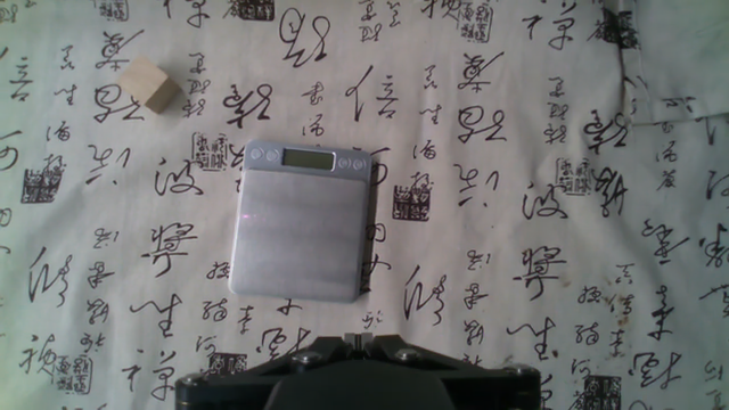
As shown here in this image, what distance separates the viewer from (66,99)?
432mm

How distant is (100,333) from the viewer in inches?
16.28

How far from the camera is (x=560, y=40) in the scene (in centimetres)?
44.4

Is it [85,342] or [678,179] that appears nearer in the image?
[85,342]

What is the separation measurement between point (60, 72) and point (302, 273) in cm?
26.5

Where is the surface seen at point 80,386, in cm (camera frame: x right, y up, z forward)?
(-22.7, -14.7, 40.9)

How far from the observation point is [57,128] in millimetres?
430

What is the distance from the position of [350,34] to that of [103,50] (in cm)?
20.9

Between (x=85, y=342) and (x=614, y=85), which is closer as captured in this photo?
(x=85, y=342)

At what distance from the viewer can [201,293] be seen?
419mm

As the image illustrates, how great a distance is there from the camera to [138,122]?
1.414ft

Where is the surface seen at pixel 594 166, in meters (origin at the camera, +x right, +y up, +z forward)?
(0.193, 0.029, 0.441)

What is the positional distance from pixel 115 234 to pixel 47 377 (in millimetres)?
123

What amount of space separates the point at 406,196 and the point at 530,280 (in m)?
0.124

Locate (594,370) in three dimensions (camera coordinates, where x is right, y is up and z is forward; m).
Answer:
(0.185, -0.139, 0.423)

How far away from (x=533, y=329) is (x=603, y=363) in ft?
0.205

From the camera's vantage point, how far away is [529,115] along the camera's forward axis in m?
0.442

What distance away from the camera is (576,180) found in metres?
0.434

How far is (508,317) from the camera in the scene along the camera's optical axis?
16.73 inches

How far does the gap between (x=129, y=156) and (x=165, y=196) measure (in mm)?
44
